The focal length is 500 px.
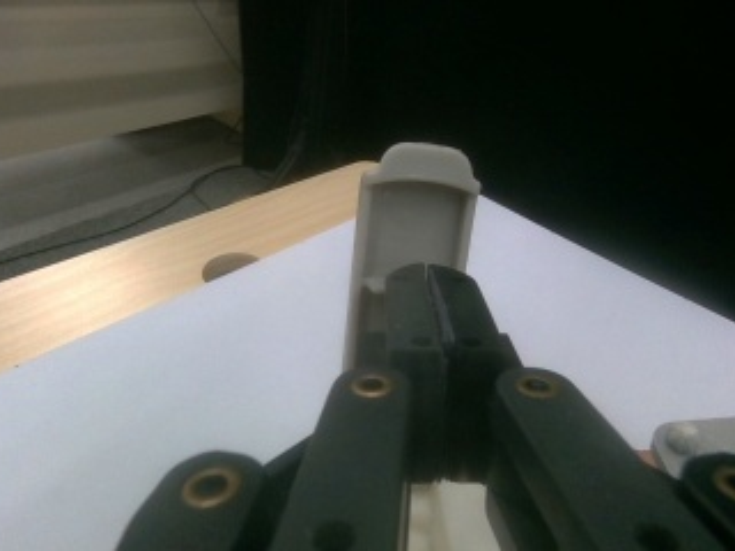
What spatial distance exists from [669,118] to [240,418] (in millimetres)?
749

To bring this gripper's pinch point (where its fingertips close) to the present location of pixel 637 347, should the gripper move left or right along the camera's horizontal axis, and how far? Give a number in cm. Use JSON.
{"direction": "right", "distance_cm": 18.1}

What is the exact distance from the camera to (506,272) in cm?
40.1

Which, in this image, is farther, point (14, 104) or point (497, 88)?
point (14, 104)

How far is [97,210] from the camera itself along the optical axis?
60.47 inches

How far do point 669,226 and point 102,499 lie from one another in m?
0.823

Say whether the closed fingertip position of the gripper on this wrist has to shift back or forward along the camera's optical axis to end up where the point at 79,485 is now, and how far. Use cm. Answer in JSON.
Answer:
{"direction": "forward", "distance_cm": 10.9}

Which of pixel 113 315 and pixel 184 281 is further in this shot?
pixel 184 281

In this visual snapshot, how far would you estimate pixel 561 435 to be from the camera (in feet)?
0.201

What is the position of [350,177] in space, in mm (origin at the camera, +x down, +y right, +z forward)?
(-104, -18, 531)

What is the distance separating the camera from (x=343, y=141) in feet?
4.284

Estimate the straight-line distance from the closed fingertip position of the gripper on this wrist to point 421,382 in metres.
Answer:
0.035

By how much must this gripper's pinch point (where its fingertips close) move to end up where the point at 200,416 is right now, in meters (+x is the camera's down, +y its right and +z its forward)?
(0.065, -0.098, 0.145)

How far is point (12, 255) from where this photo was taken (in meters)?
1.324

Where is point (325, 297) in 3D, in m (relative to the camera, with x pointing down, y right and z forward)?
(0.015, -0.029, 0.345)

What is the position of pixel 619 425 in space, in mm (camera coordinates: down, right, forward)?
(90, 150, 292)

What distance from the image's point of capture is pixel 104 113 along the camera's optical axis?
1358 mm

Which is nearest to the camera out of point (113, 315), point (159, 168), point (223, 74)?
point (113, 315)

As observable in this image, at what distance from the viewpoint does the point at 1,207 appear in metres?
1.472

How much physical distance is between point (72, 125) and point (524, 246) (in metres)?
1.317

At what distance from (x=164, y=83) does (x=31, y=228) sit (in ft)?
1.829

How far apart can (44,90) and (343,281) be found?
124.0 cm

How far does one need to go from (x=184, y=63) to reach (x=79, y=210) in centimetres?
54.7

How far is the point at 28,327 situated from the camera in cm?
31.6

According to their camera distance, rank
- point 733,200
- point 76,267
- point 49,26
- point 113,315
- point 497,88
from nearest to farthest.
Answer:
point 113,315, point 76,267, point 733,200, point 497,88, point 49,26

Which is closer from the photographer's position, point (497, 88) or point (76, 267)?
point (76, 267)

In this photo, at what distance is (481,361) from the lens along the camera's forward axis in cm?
8.0
